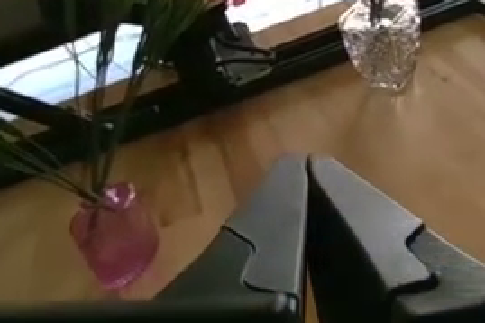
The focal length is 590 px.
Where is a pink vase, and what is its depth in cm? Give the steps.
Position in the image: (112, 224)
Edges: (98, 204), (140, 274)
Apparent size = sqrt((140 - 98)**2 + (274 - 204)**2) = 82 px
Real size ~ 7.4 cm
Distance from the camera = focal length * real size / apparent size = 590 * 7.4 / 82 = 53.2 cm
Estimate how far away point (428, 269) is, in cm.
6.4
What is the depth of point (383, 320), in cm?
6.1
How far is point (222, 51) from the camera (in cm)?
78.1
